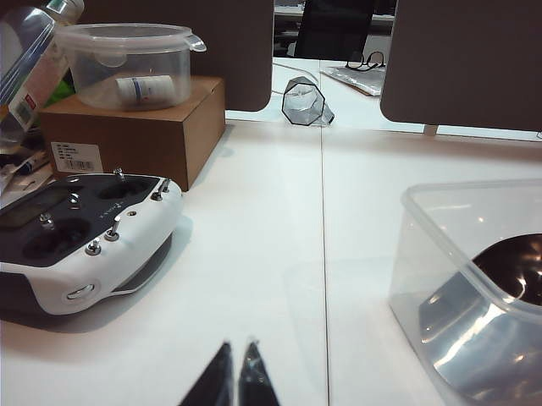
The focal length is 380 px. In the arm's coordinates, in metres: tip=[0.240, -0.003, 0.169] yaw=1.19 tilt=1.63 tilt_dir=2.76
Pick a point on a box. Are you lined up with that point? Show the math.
Box: at (168, 143)
Where the gripper would land if lowered vertically: below the image
Gap right in the image ≈ -0.120 m
Gap up in the image ≈ 0.373 m
Image right, in the arm's axes = (cos(yaw), sin(yaw)) = (cos(1.19), sin(1.19)) = (0.372, 0.928)
Image up, in the arm's axes = (-sin(yaw), cos(yaw)) = (-0.928, 0.372)
Move = gap right * image right + gap up * image up = -0.120 * (0.372, 0.928) + 0.373 * (-0.928, 0.372) = (-0.391, 0.027) m
New position = tip + move = (0.240, -0.003) + (-0.391, 0.027) = (-0.151, 0.024) m
Distance to move = sqrt((-0.391)^2 + 0.027^2) = 0.392 m
Lined up (within 0.02 m)? 0.392 >= 0.02, so no
